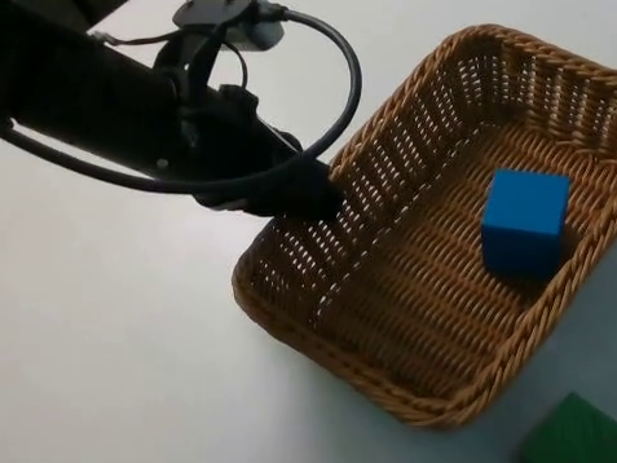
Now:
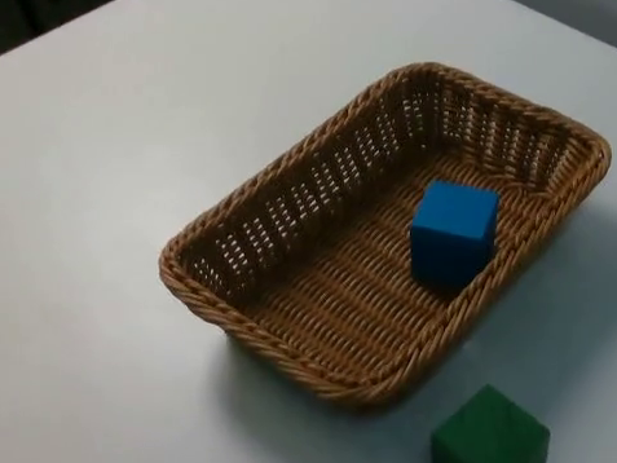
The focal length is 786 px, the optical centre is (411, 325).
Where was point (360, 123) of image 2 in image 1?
[417, 101]
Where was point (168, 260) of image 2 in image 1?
[240, 282]
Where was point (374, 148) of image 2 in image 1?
[432, 124]
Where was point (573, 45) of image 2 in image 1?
out of view
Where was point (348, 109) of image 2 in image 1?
[404, 88]
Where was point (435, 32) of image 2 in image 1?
out of view
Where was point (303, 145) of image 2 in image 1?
[361, 135]
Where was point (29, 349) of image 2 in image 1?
[117, 368]
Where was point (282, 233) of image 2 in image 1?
[347, 229]
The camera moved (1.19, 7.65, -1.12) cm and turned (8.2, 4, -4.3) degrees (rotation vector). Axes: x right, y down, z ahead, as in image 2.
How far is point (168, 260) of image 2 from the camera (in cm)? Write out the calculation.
Same point in image 1: (240, 282)
Lens distortion: small
With the camera's turn undone = (240, 282) rotated by (-8.2, -4, 4.3) degrees = (181, 380)
Parallax in y = 380 - 260 = 120 px
Pixels from centre = 380 - 325 = 55 px
Depth = (focal length × move down - pixels from centre × move ahead) / parallax = (786 × 7.65 - 55 × (-1.12)) / 120 = (6012.9 - (-61.6)) / 120 = 6074.5 / 120 = 50.6 cm
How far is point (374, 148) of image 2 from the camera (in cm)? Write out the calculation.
Same point in image 1: (432, 124)
Lens distortion: small
With the camera's turn undone = (432, 124) rotated by (-8.2, -4, 4.3) degrees = (388, 240)
Parallax in y = 240 - 148 = 92 px
Pixels from centre = 240 - 325 = -85 px
Depth = (focal length × move down - pixels from centre × move ahead) / parallax = (786 × 7.65 - (-85) × (-1.12)) / 92 = (6012.9 - 95.2) / 92 = 5917.7 / 92 = 64.3 cm
